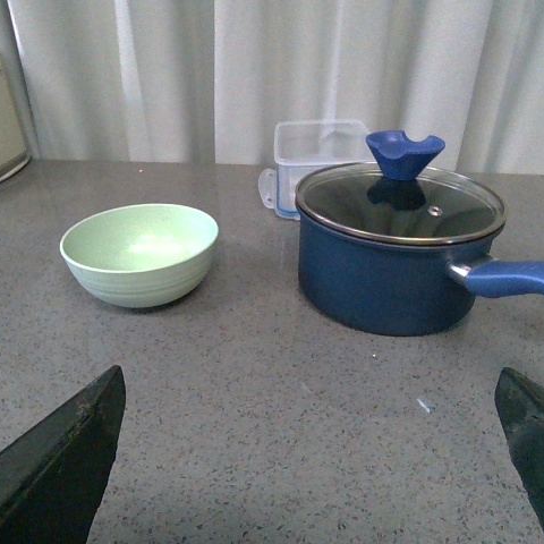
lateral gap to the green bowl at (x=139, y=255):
5 in left
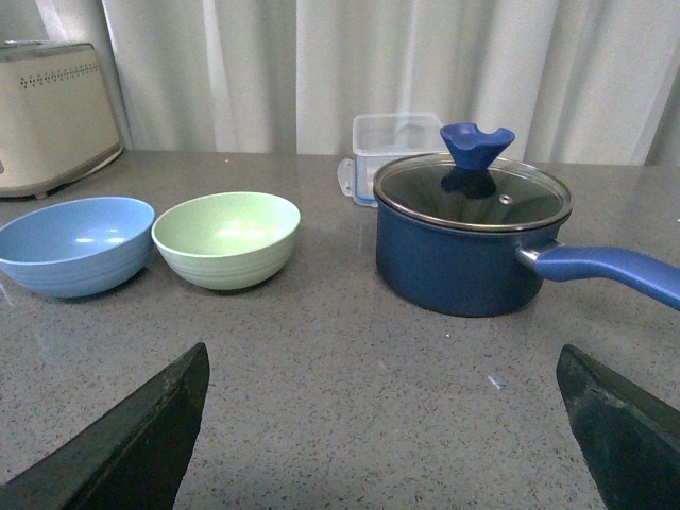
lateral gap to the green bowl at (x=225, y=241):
5 in left
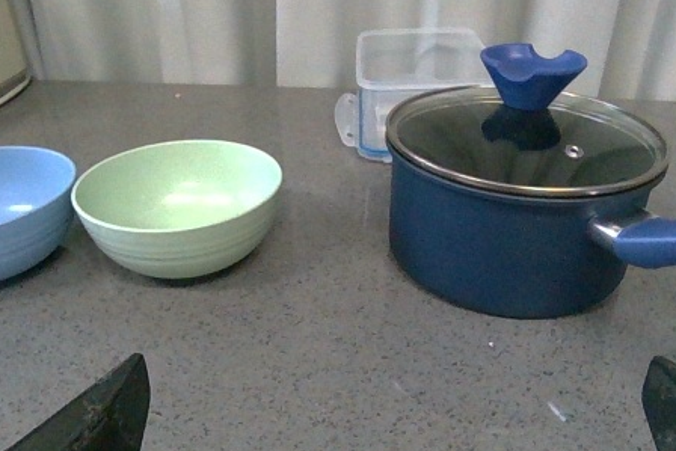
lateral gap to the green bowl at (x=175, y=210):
5 in left
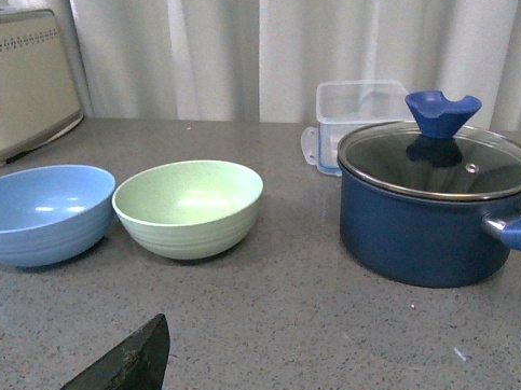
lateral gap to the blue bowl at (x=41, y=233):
9 in left
